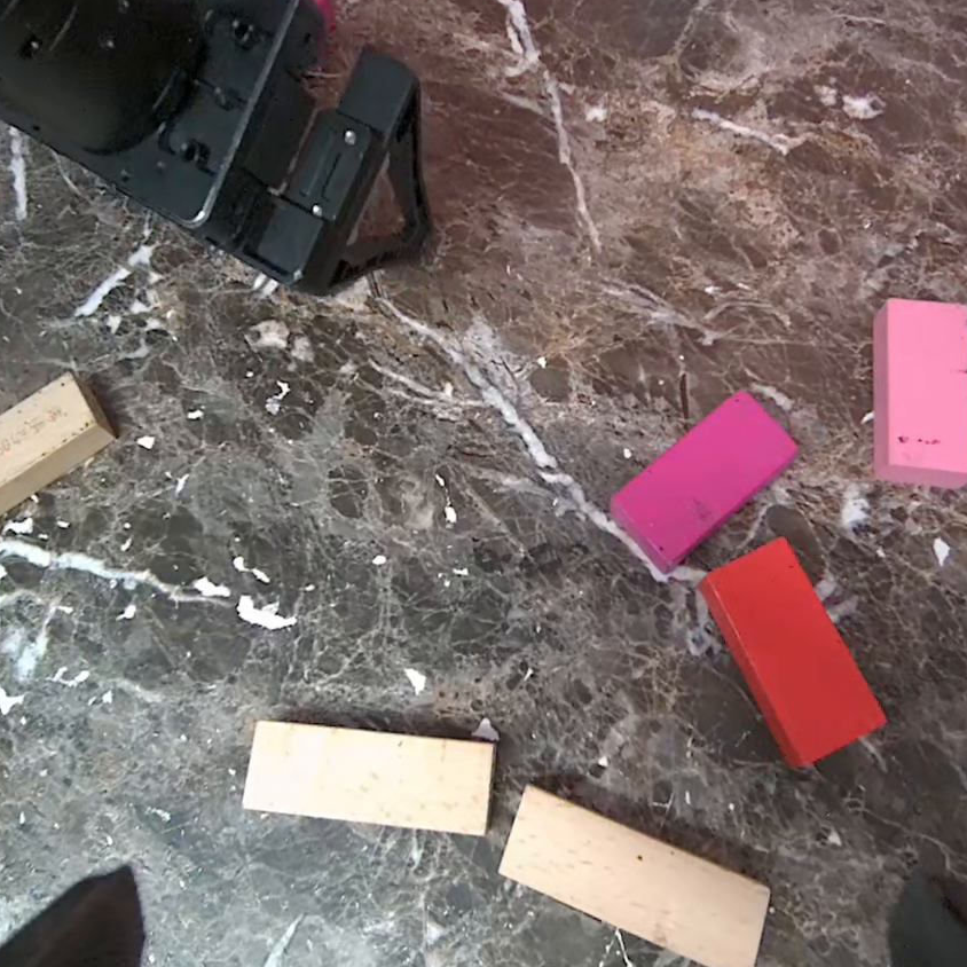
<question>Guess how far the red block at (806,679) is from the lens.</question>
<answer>238 mm</answer>
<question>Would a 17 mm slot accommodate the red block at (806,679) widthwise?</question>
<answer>no</answer>
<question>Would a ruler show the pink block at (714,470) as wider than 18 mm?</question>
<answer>yes</answer>
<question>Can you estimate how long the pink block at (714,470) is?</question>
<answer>62 mm</answer>
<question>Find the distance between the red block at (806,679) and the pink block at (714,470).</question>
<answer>68 mm</answer>
